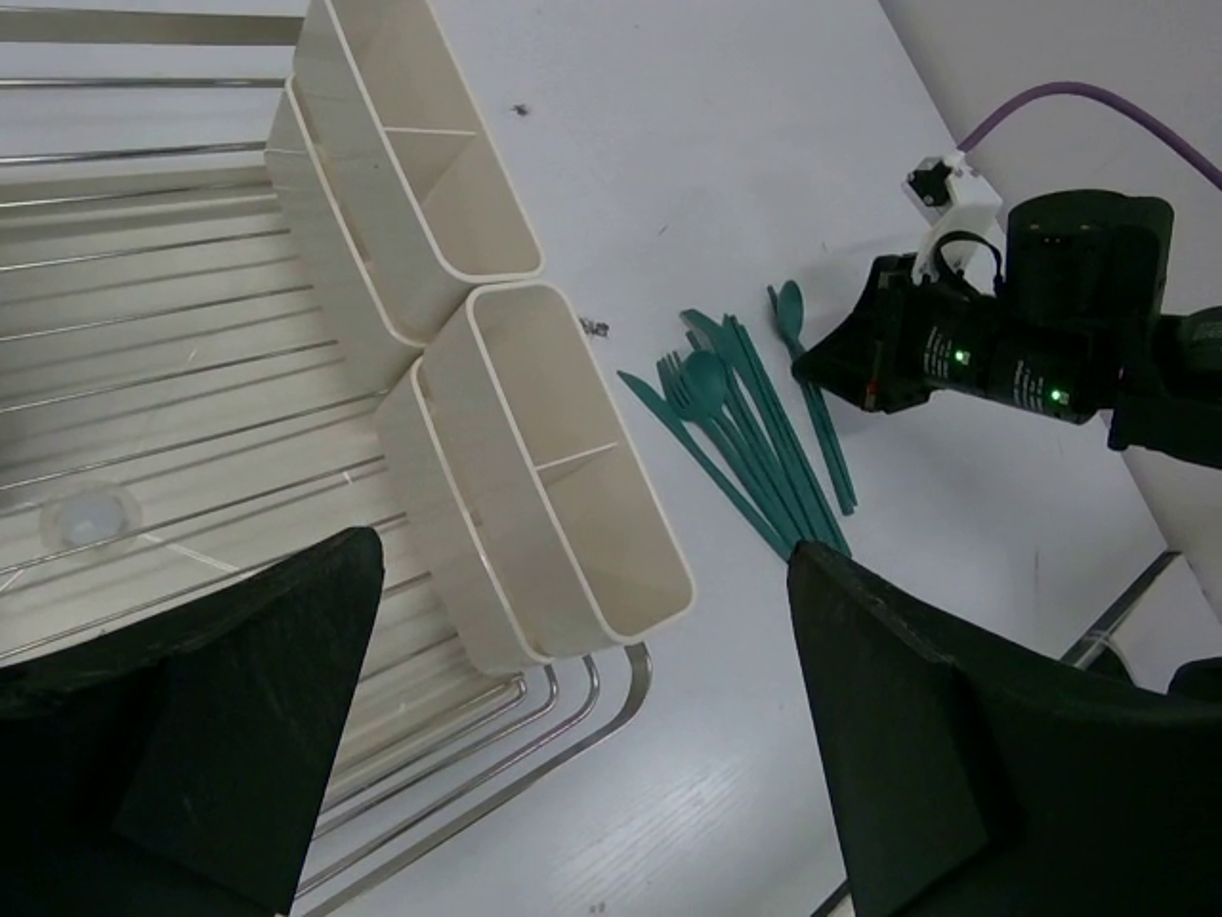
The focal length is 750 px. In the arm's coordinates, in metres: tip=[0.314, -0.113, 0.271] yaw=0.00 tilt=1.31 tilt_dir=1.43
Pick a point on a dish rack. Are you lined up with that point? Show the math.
Dish rack: at (188, 438)
Where the gripper would land if lowered straight down: (353, 679)
Error right in the picture ≈ -0.091 m
Error up in the picture ≈ 0.102 m
Picture right, in the arm's axes = (cos(yaw), sin(yaw)) = (cos(0.00), sin(0.00)) = (1.000, 0.000)
Picture up, in the arm's axes = (-sin(yaw), cos(yaw)) = (0.000, 1.000)
Move = error right × picture right + error up × picture up = -0.091 × (1.000, 0.000) + 0.102 × (0.000, 1.000) = (-0.091, 0.102) m
New position = tip + move = (0.314, -0.113) + (-0.091, 0.102) = (0.223, -0.011) m
Distance to move = √((-0.091)² + 0.102²) = 0.137 m
Lined up (within 0.02 m)? 0.137 ≥ 0.02, so no
